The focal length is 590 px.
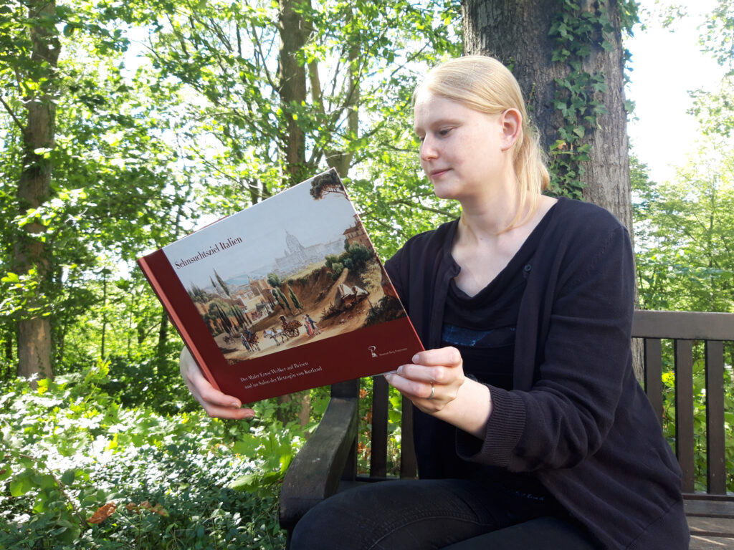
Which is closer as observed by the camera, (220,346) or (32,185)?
(220,346)

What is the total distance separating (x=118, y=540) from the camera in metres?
2.44

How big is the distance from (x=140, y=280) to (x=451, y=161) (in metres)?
8.68

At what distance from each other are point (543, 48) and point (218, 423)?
3.12m

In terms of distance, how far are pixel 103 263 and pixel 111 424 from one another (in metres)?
5.05

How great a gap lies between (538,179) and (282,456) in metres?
1.76

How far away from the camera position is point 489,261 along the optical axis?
1.69 meters

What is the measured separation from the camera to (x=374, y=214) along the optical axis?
780 centimetres

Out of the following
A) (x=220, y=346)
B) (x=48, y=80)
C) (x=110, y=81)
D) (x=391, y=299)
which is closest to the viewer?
(x=391, y=299)

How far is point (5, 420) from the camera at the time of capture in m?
3.37

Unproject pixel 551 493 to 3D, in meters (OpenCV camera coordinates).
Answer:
(0.43, 0.51, 1.37)

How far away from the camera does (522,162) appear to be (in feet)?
5.75

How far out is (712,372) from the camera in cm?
234

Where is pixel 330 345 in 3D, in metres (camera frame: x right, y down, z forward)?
(-0.08, 0.15, 1.28)

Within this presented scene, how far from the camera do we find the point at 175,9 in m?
7.15

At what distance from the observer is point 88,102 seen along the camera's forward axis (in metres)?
5.97

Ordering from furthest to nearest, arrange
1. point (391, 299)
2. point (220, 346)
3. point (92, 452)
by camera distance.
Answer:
point (92, 452) > point (220, 346) > point (391, 299)

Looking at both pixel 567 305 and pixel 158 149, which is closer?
pixel 567 305

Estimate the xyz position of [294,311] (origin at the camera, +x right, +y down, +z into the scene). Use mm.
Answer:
(-153, 77, 1258)

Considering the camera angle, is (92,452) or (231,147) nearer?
(92,452)

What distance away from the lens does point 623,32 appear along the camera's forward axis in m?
3.06

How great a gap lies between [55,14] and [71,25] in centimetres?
28

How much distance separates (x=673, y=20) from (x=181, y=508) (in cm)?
1090
